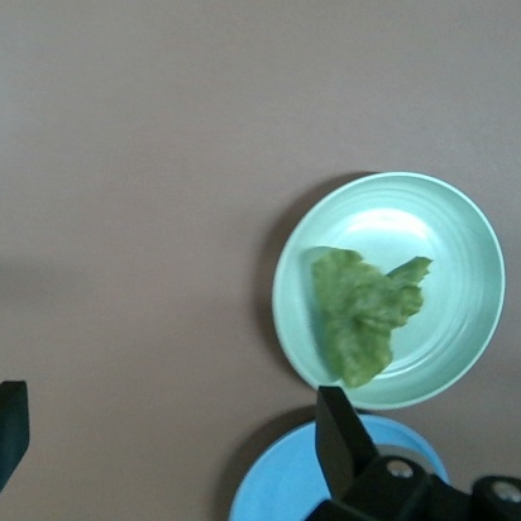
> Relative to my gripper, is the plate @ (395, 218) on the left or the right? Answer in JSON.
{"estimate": "right"}
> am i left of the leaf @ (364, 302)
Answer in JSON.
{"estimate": true}
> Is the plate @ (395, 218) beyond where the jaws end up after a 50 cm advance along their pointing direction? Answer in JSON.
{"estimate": false}
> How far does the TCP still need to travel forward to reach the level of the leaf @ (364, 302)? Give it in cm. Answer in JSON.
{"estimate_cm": 23.2}
